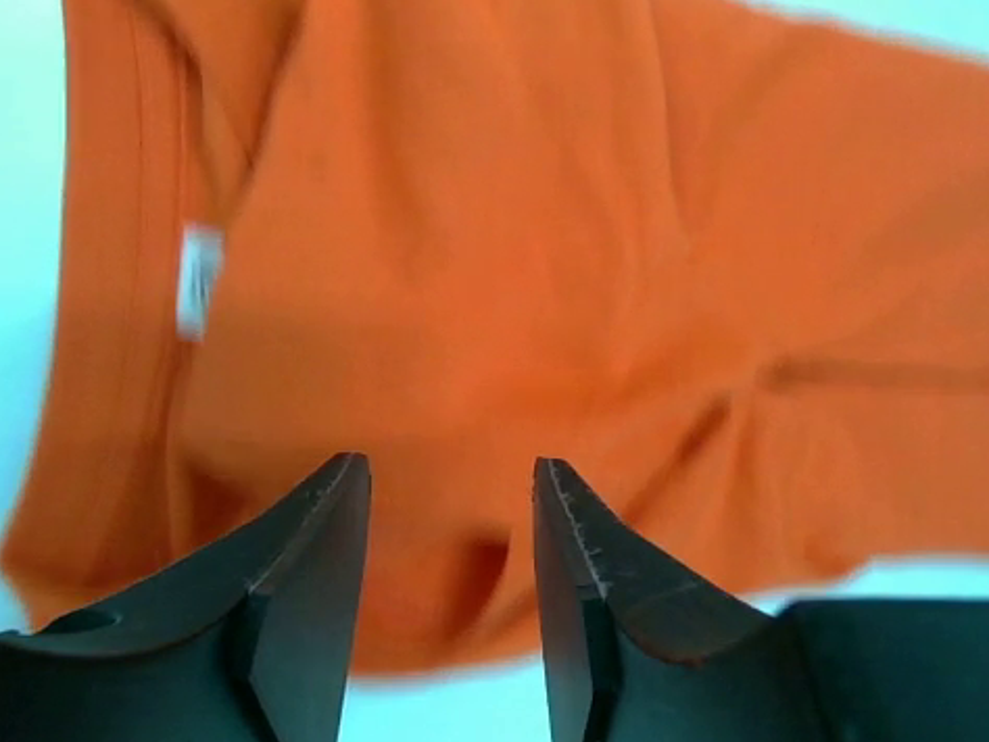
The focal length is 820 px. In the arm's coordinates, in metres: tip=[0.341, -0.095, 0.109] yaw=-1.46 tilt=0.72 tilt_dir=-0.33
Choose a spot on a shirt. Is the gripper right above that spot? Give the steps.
Shirt: at (514, 230)
Going straight down, the gripper lands at: (347, 368)
Error right in the image ≈ 0.051 m
Error up in the image ≈ 0.038 m
Image right, in the arm's axes = (cos(yaw), sin(yaw)) = (cos(-1.46), sin(-1.46)) = (0.111, -0.994)
Image up, in the arm's axes = (-sin(yaw), cos(yaw)) = (0.994, 0.111)
Move = error right × image right + error up × image up = 0.051 × (0.111, -0.994) + 0.038 × (0.994, 0.111) = (0.043, -0.046) m
New position = tip + move = (0.341, -0.095) + (0.043, -0.046) = (0.384, -0.141) m
Distance to move = √(0.043² + (-0.046)²) = 0.063 m
Lined up (within 0.02 m)? 0.063 ≥ 0.02, so no
